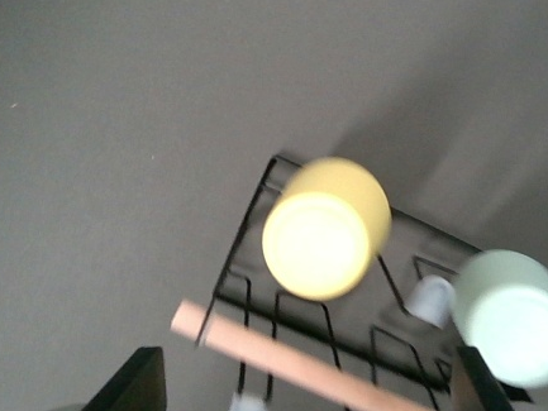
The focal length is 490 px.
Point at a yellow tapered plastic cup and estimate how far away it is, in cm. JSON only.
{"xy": [325, 228], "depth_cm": 25.2}
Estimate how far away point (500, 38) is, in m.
0.389
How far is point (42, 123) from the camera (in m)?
0.383
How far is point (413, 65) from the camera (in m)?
0.389
